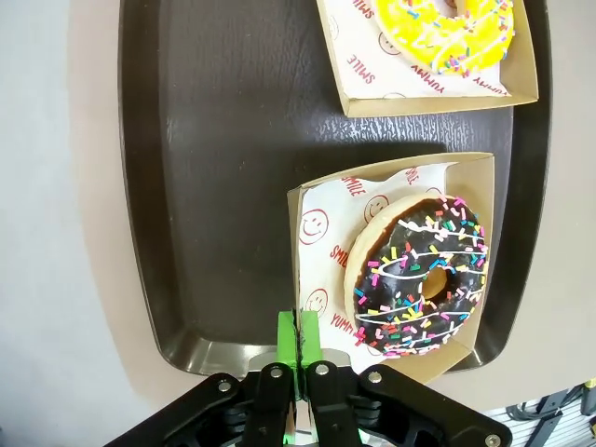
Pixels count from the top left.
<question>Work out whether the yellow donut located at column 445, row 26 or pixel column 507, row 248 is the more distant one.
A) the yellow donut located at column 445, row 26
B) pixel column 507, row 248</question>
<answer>B) pixel column 507, row 248</answer>
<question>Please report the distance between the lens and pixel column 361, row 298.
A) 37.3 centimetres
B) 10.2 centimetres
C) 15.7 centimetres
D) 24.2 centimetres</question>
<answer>C) 15.7 centimetres</answer>
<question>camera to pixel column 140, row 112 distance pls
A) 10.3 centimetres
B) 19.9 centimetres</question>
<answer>B) 19.9 centimetres</answer>
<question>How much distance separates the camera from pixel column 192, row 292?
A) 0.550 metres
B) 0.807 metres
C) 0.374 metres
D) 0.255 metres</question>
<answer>D) 0.255 metres</answer>
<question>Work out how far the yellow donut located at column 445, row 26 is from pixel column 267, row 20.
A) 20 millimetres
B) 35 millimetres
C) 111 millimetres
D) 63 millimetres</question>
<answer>C) 111 millimetres</answer>
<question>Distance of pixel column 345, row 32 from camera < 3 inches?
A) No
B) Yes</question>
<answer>A) No</answer>
